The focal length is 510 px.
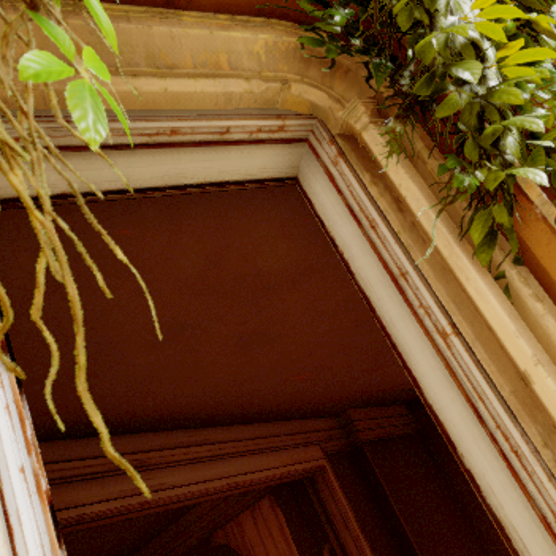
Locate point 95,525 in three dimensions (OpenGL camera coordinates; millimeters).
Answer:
(-1561, -2148, -4342)

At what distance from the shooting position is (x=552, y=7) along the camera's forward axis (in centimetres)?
219

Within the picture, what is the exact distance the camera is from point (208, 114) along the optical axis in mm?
1758

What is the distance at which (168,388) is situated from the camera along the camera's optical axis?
4.53 m

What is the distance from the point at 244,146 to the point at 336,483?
562 cm

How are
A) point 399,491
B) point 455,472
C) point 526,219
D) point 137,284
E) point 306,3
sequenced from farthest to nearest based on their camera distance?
point 455,472 > point 399,491 > point 137,284 > point 306,3 > point 526,219

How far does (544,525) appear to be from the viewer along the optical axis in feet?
3.73

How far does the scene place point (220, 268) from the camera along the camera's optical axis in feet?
11.4

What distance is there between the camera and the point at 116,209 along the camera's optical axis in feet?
9.14

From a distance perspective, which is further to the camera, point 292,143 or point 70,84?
point 292,143

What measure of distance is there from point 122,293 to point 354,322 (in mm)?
2425

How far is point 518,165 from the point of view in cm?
150

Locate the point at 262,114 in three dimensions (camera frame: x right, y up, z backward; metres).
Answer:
(-0.04, 0.53, -1.83)

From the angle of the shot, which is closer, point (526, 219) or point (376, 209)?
point (526, 219)

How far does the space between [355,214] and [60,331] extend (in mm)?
2358

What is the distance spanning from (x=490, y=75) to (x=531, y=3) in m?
0.70

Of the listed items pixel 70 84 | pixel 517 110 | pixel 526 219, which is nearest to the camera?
pixel 70 84

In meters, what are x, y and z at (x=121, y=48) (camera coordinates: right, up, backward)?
(-0.43, 0.64, -1.65)

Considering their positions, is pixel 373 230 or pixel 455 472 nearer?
pixel 373 230

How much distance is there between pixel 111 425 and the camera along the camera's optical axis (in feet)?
15.2

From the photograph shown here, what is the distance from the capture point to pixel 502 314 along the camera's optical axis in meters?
1.32

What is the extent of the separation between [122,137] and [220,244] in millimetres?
1664

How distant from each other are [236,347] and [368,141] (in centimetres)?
298
